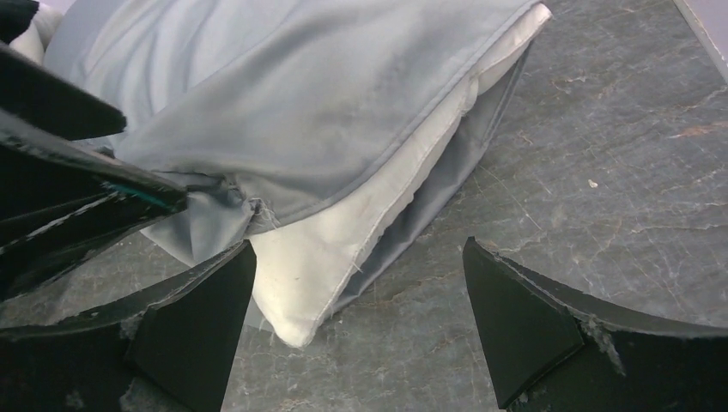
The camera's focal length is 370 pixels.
1. Tell me whether the jaws would still fall short of the pillow @ column 326, row 258 once pushed 10 cm along their axis. Write 1 for yes and 0 for no.
0
2. lateral delta fingertips to the pillow @ column 326, row 258
(Unit: centimeters)
left: 2.2 cm
